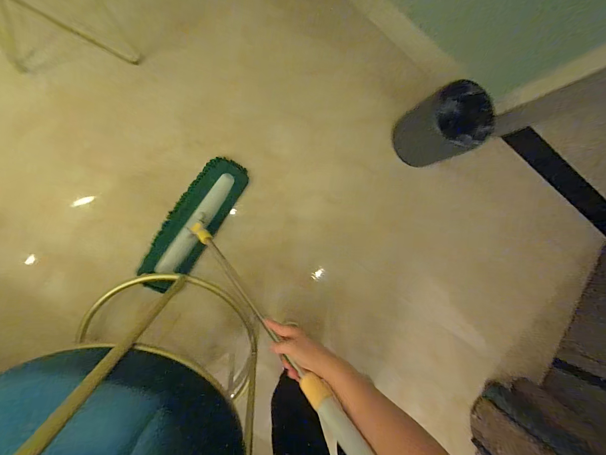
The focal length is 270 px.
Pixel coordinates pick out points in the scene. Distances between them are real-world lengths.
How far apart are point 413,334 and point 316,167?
30.40 inches

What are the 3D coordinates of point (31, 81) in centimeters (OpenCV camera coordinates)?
(-84.6, -45.6, 82.9)

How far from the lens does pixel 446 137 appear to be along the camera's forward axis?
93.4 centimetres

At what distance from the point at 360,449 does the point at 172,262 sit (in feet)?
2.43

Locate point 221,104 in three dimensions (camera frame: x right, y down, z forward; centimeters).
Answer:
(-29.5, -44.5, 96.4)

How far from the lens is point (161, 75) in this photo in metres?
0.87

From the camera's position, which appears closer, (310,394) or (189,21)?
(310,394)

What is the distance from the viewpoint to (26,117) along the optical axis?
2.847ft

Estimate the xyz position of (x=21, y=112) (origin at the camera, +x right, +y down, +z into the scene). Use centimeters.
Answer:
(-91.1, -37.1, 86.1)

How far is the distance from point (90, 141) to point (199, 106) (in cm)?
38.9

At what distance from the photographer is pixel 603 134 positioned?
0.77 metres

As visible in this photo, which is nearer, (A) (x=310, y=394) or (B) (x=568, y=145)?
(A) (x=310, y=394)

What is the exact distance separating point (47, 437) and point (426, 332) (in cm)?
108.4

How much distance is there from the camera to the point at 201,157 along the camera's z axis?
0.97m

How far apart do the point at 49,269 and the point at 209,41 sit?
3.101 feet

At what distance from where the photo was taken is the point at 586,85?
787 millimetres

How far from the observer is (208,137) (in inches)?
38.14

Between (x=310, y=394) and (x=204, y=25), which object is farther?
(x=204, y=25)

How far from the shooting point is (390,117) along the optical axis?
3.351ft

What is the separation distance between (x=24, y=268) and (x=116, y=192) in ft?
1.22

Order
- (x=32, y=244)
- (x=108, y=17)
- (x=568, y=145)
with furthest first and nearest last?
(x=568, y=145)
(x=32, y=244)
(x=108, y=17)

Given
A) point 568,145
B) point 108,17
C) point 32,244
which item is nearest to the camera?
point 108,17

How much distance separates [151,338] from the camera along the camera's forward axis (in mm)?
792
